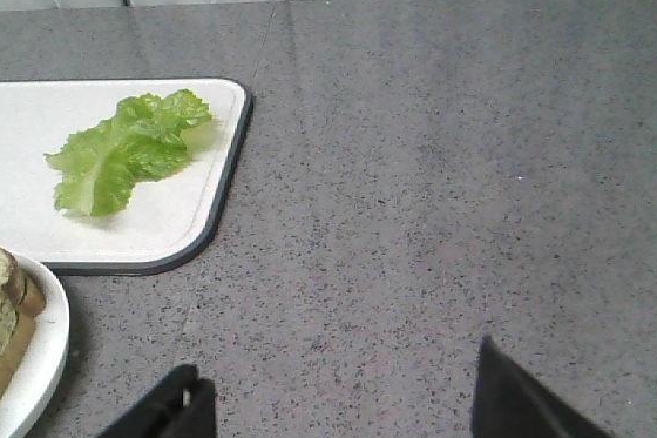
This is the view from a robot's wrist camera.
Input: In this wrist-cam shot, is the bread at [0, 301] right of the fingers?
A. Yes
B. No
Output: B
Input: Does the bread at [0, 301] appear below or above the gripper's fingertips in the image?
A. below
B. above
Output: B
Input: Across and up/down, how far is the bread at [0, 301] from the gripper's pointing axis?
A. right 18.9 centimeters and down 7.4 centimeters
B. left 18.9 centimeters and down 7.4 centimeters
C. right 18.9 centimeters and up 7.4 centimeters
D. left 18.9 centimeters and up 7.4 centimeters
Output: B
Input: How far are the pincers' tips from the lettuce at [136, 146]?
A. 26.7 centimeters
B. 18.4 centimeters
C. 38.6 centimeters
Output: C
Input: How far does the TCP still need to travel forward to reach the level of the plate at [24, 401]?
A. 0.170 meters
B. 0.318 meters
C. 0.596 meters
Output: A
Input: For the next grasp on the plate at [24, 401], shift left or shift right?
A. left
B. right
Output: A
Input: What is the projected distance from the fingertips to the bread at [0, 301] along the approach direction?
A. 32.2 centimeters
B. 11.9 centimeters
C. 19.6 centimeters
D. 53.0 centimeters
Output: C
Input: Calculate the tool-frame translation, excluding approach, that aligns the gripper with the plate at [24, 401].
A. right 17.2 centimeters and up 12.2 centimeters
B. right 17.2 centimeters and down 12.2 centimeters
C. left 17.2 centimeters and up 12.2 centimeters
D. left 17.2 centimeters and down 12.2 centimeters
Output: D
